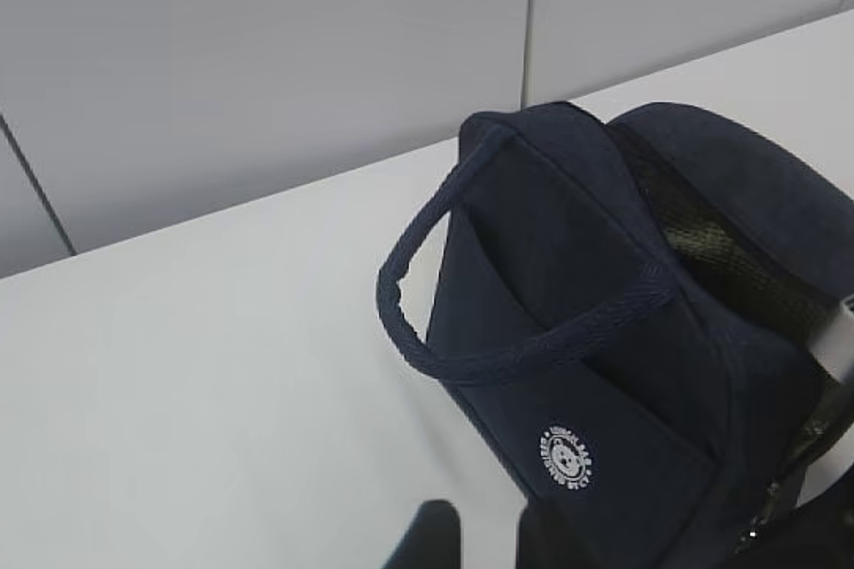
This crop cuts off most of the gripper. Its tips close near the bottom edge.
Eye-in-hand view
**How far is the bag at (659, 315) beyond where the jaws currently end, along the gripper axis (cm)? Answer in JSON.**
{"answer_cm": 16.8}

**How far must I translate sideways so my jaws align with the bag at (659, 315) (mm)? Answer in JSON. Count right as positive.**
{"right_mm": 65}

